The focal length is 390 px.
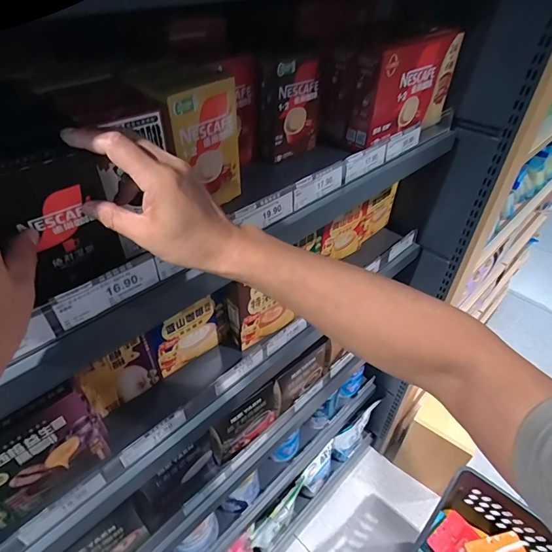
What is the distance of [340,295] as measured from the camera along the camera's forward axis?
0.333m

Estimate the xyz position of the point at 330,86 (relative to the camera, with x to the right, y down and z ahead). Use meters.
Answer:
(0.088, -0.306, 0.623)

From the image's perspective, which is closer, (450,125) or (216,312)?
(216,312)

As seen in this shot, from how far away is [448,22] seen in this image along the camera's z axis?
2.099 feet

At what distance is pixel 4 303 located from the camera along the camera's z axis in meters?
0.249

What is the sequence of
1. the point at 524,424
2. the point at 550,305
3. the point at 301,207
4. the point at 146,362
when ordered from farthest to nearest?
1. the point at 550,305
2. the point at 146,362
3. the point at 301,207
4. the point at 524,424

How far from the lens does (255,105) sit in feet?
1.902

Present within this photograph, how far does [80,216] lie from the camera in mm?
330

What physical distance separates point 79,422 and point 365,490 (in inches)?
51.25

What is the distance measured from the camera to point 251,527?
1.105 m

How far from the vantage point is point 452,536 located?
102.4cm

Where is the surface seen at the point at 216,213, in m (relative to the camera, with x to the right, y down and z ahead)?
(-0.050, -0.053, 0.328)

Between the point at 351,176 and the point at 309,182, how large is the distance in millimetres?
93

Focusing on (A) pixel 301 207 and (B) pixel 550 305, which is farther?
(B) pixel 550 305

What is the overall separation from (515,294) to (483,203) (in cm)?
157.8

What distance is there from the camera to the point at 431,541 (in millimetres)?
1029

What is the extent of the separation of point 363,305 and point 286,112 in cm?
36.6

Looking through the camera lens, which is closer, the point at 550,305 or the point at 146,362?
the point at 146,362

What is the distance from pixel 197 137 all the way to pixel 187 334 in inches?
12.42

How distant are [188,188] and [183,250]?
0.167 ft

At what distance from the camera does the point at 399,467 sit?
58.84 inches

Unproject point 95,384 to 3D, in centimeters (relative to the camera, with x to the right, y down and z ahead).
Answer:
(-25.2, 15.1, 54.0)

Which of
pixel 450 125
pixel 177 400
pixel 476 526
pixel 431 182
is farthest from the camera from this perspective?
pixel 476 526
